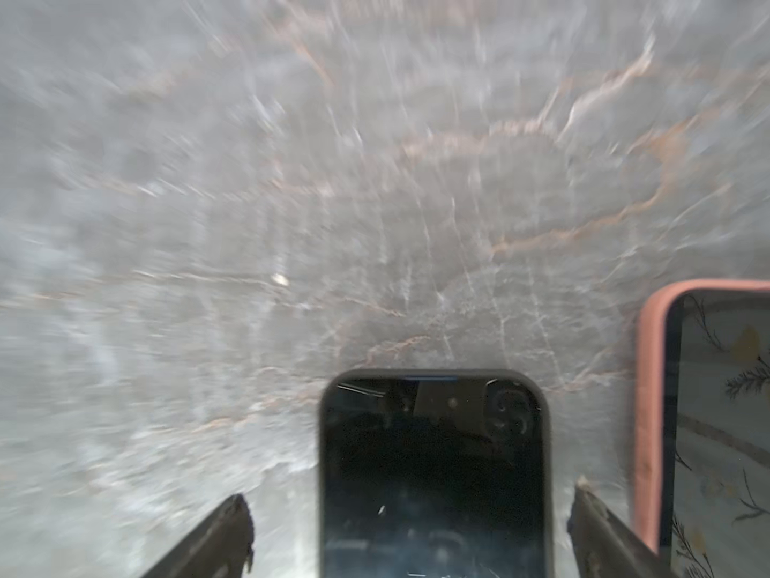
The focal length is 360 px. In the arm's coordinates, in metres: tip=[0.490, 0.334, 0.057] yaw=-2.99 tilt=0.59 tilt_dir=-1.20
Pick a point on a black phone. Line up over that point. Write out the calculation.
Black phone: pixel (433, 502)
Where the gripper would land: (415, 475)
Gap right in the picture ≈ 0.006 m
Gap up in the picture ≈ -0.008 m
Picture right, in the arm's axes = (cos(yaw), sin(yaw)) = (cos(-2.99), sin(-2.99)) = (-0.989, -0.151)
Picture up, in the arm's axes = (-sin(yaw), cos(yaw)) = (0.151, -0.989)
Move = gap right × picture right + gap up × picture up = 0.006 × (-0.989, -0.151) + (-0.008) × (0.151, -0.989) = (-0.007, 0.007) m
Target = tip + move = (0.490, 0.334) + (-0.007, 0.007) = (0.483, 0.341) m
Length of the move = √((-0.007)² + 0.007²) = 0.010 m
Lined up already (within 0.02 m)? 0.010 < 0.02, so yes
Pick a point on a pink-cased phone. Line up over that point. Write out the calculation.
Pink-cased phone: pixel (650, 417)
Where the gripper would land: (415, 475)
Gap right in the picture ≈ 0.074 m
Gap up in the picture ≈ 0.021 m
Picture right, in the arm's axes = (cos(yaw), sin(yaw)) = (cos(-2.99), sin(-2.99)) = (-0.989, -0.151)
Picture up, in the arm's axes = (-sin(yaw), cos(yaw)) = (0.151, -0.989)
Move = gap right × picture right + gap up × picture up = 0.074 × (-0.989, -0.151) + 0.021 × (0.151, -0.989) = (-0.070, -0.032) m
Target = tip + move = (0.490, 0.334) + (-0.070, -0.032) = (0.420, 0.302) m
Length of the move = √((-0.070)² + (-0.032)²) = 0.077 m
Lined up already (within 0.02 m)? 0.077 ≥ 0.02, so no
